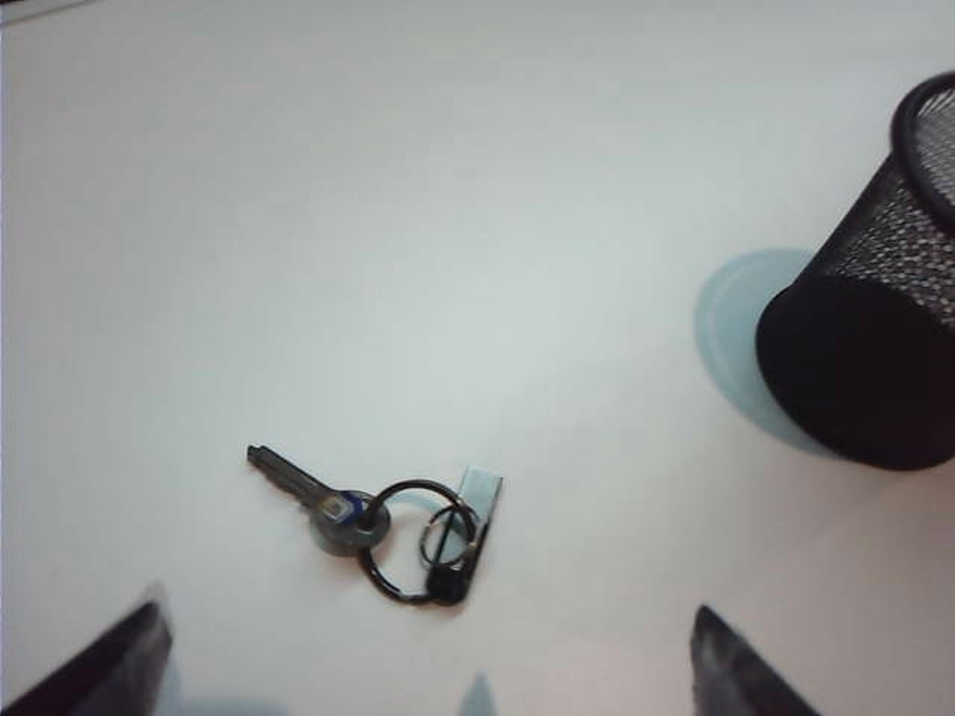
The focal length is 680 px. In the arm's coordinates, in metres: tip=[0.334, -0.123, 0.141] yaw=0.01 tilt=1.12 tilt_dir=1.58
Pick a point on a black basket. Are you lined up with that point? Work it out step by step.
Black basket: pixel (872, 322)
Spot straight below the gripper: below the image
Error right in the image ≈ 0.125 m
Error up in the image ≈ 0.109 m
Image right, in the arm's axes = (cos(yaw), sin(yaw)) = (cos(0.01), sin(0.01)) = (1.000, 0.010)
Image up, in the arm's axes = (-sin(yaw), cos(yaw)) = (-0.010, 1.000)
Move = error right * image right + error up * image up = 0.125 * (1.000, 0.010) + 0.109 * (-0.010, 1.000) = (0.124, 0.110) m
New position = tip + move = (0.334, -0.123) + (0.124, 0.110) = (0.458, -0.013) m
Length of the move = sqrt(0.124^2 + 0.110^2) = 0.166 m
Lined up (within 0.02 m)? 0.166 >= 0.02, so no
